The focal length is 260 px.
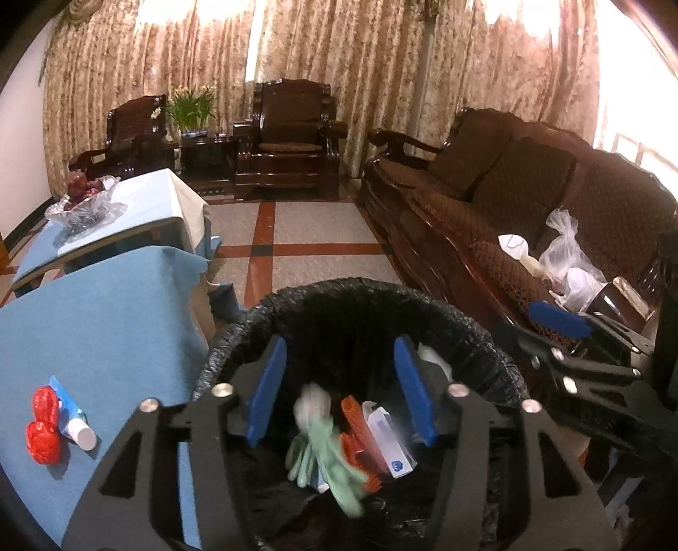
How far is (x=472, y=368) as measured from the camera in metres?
0.269

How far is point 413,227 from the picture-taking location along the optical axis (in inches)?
41.76

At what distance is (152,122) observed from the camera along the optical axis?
161.8cm

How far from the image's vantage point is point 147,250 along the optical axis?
0.367 m

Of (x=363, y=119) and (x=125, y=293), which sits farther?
(x=363, y=119)

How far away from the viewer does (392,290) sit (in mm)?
306

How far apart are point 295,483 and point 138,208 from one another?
2.255 feet

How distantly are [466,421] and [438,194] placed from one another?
121.5cm

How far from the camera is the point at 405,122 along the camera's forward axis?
234.1 centimetres

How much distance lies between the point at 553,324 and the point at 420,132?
2708 mm

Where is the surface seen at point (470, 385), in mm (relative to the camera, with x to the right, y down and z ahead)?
(157, 129, 269)

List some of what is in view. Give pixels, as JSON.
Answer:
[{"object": "small tube", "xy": [74, 420]}]

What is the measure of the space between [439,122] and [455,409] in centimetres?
260.6

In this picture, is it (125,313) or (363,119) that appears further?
(363,119)

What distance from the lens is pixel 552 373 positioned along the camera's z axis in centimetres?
9.0

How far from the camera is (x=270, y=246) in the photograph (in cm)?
132.0

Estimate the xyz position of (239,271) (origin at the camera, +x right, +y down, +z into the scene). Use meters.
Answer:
(-0.460, -0.028, 1.121)

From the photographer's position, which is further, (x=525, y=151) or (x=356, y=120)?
(x=356, y=120)
